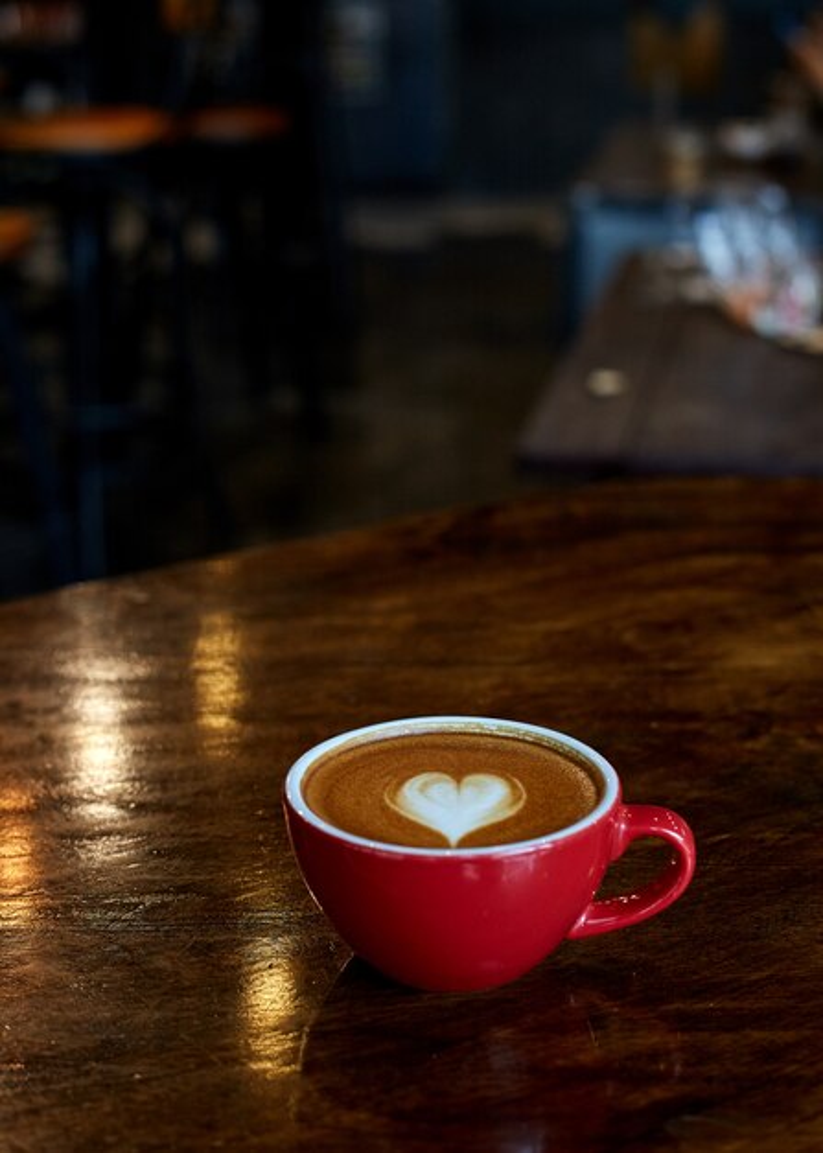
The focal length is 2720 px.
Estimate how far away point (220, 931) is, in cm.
86.1
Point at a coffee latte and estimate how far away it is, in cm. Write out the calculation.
Position in the image: (452, 789)
Endpoints: (304, 789), (599, 789)
Size in the image = 599 − 304 = 295 px
Real size ≈ 9.0 cm
Distance from the camera = focal length × real size ÷ size in the image = 2720 × 9.0 ÷ 295 = 83.0 cm
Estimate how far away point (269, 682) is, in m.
1.084
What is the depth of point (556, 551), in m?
1.272
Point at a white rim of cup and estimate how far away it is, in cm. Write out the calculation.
Position in the image: (457, 728)
Endpoints: (288, 780), (615, 776)
Size in the image = √((615 − 288)² + (780 − 776)²) = 327 px
Real size ≈ 10.4 cm
Distance from the camera = focal length × real size ÷ size in the image = 2720 × 10.4 ÷ 327 = 86.5 cm
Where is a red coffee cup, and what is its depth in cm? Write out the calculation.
Position in the image: (479, 883)
Endpoints: (306, 883), (693, 868)
Size in the image = √((693 − 306)² + (883 − 868)²) = 387 px
Real size ≈ 11.3 cm
Distance from the camera = focal length × real size ÷ size in the image = 2720 × 11.3 ÷ 387 = 79.4 cm
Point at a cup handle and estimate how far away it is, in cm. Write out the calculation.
Position in the image: (656, 886)
Endpoints: (591, 936), (676, 815)
Size in the image = √((676 − 591)² + (936 − 815)²) = 148 px
Real size ≈ 4.5 cm
Distance from the camera = focal length × real size ÷ size in the image = 2720 × 4.5 ÷ 148 = 82.7 cm
